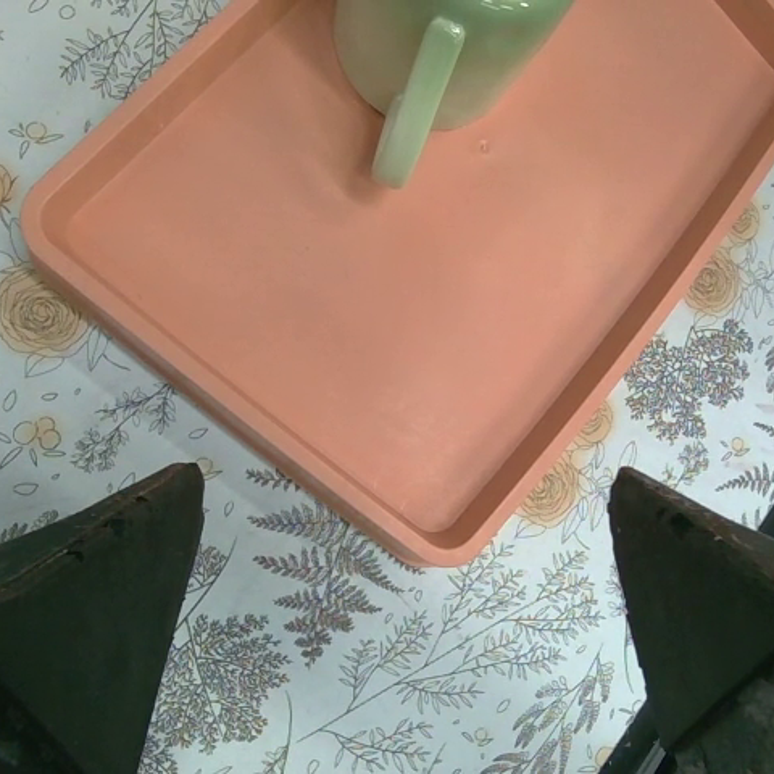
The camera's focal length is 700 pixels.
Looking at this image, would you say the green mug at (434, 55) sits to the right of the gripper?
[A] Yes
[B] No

[A] Yes

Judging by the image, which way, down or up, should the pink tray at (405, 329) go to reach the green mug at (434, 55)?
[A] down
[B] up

[B] up

